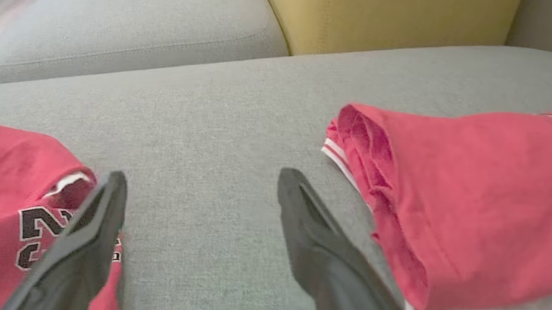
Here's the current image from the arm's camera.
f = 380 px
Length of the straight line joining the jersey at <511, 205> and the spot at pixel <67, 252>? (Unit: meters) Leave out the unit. 0.221
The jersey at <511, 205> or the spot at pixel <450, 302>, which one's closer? spot at pixel <450, 302>
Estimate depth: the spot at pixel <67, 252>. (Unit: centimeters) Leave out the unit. 7.3
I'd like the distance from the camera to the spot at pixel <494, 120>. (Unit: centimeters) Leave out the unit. 29.0
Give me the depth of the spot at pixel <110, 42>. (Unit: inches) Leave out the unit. 23.3
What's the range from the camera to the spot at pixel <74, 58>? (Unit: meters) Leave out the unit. 0.577
